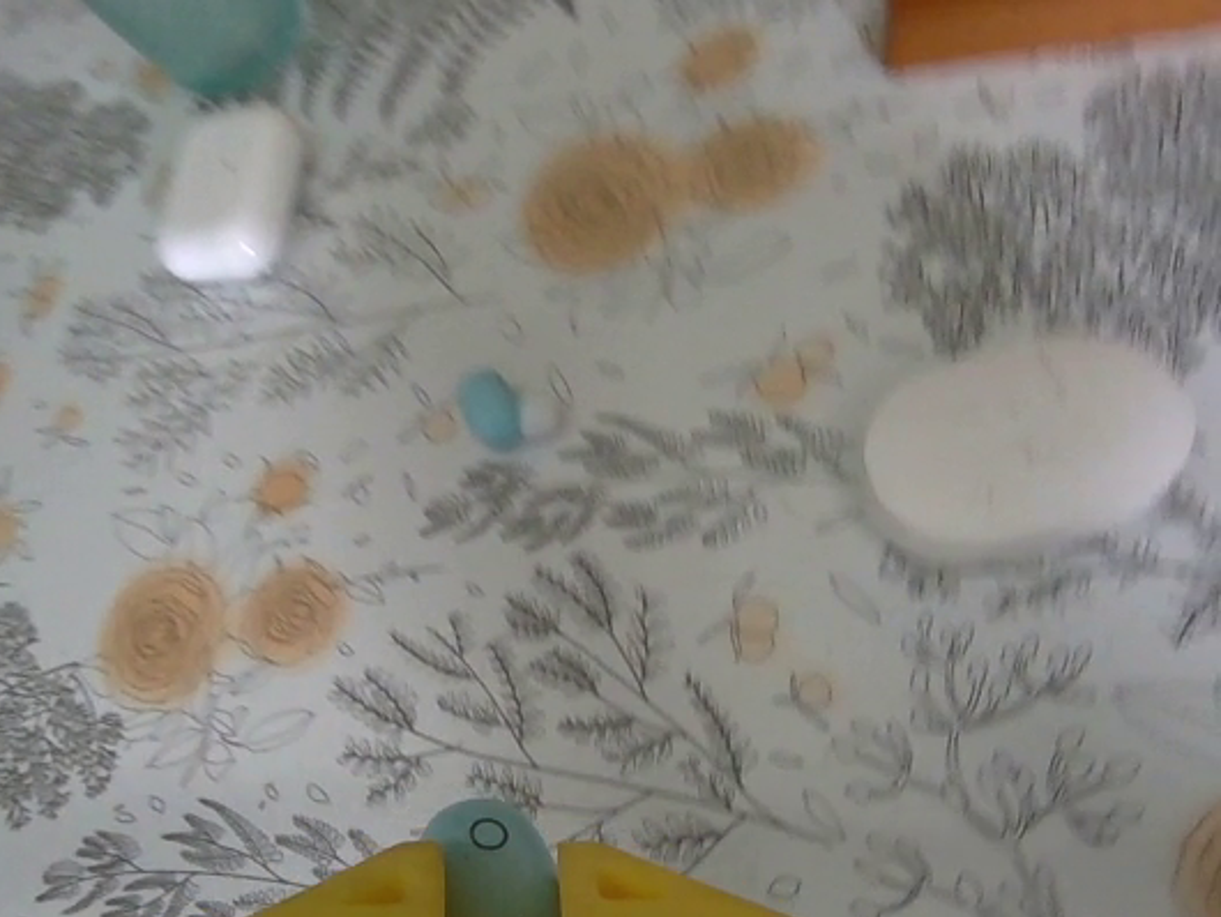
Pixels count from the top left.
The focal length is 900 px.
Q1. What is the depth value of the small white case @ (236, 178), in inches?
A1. 10.8 in

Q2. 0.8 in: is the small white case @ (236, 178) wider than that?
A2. yes

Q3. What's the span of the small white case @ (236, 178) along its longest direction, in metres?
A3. 0.057 m

